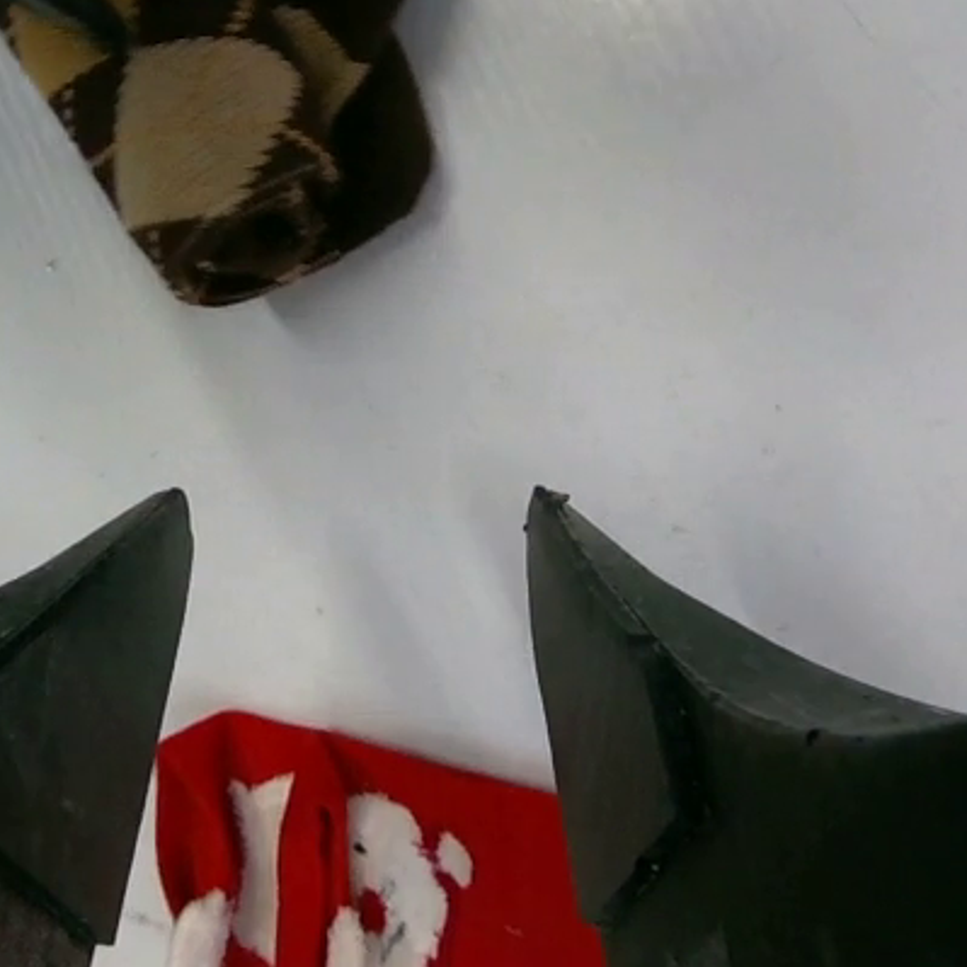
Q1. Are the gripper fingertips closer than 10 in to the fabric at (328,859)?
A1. yes

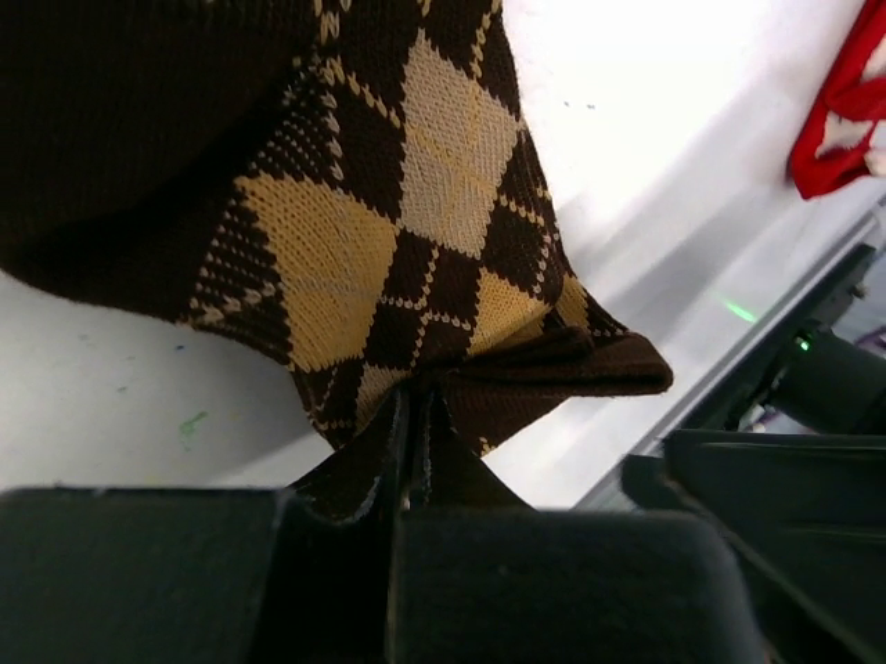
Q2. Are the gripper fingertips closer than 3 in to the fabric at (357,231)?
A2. yes

